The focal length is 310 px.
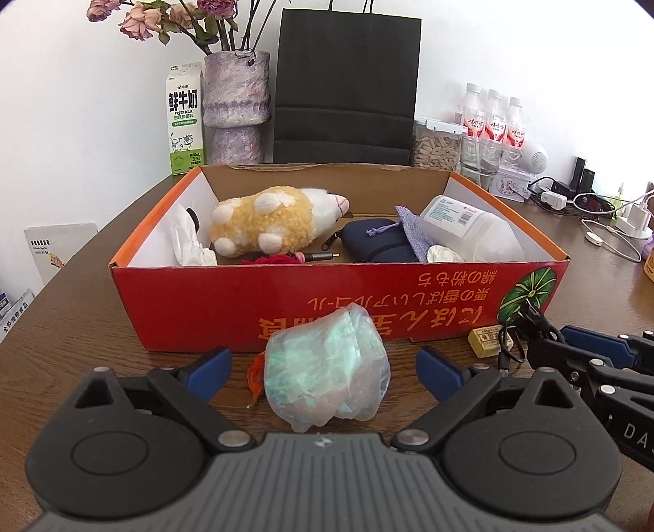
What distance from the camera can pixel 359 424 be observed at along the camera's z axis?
0.15 metres

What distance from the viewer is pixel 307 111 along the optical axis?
48.6 centimetres

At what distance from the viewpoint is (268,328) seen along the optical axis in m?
0.18

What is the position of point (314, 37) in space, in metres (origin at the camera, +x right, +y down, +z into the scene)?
(-0.017, -0.413, 0.417)

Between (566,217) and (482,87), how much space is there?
341 mm

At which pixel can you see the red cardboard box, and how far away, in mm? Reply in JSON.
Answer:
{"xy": [245, 303], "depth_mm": 165}

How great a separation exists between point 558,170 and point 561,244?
428mm

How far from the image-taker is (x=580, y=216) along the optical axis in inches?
20.62

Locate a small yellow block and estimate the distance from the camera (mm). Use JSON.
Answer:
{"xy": [487, 341], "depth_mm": 194}

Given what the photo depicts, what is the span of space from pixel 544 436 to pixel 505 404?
34mm

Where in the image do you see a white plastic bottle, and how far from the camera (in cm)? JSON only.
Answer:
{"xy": [466, 229], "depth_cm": 21.1}

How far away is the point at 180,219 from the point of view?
201mm

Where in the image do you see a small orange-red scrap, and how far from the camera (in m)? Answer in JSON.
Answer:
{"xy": [256, 375], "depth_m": 0.169}

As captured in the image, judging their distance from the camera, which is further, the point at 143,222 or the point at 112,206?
the point at 112,206

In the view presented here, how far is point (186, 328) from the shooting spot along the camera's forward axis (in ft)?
0.57

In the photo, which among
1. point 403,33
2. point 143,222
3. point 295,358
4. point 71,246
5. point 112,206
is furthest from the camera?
point 71,246

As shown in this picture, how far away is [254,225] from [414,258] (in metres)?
0.13

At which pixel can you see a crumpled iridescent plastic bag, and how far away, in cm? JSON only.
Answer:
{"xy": [325, 375], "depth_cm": 12.8}

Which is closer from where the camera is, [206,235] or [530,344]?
[530,344]

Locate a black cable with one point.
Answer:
[511, 348]

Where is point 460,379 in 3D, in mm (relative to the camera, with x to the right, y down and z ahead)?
(48, 37, 97)

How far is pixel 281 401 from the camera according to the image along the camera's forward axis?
0.422ft

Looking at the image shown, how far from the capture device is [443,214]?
0.781 feet
